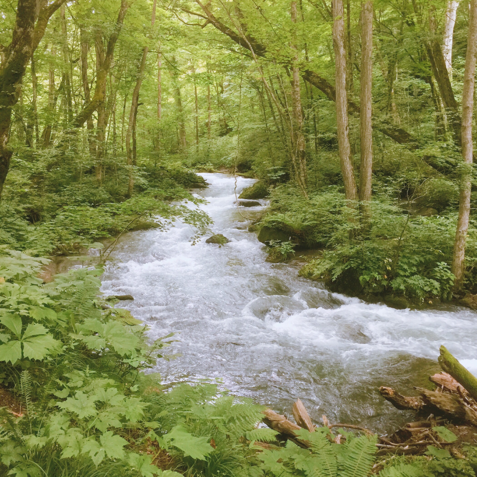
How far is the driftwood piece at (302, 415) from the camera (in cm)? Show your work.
Opposite edges: (297, 399), (314, 431)
Physical span ≈ 43.6 cm
Span in pixels = √((314 − 297)² + (431 − 399)²) = 36 px
Focal length ≈ 320 px
Depth = focal length × physical span ÷ span in pixels = 320 × 43.6 ÷ 36 = 387.6 cm
